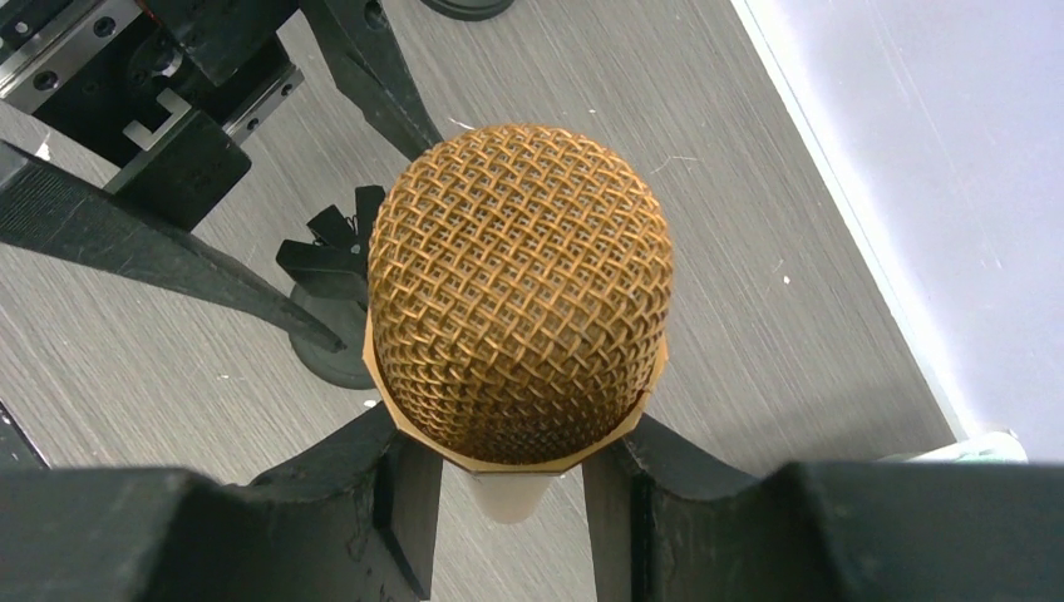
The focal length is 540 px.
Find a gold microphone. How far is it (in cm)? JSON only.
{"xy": [522, 243], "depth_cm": 7.7}
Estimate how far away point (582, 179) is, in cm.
8.1
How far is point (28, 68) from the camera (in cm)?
13.5
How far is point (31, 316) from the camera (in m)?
0.354
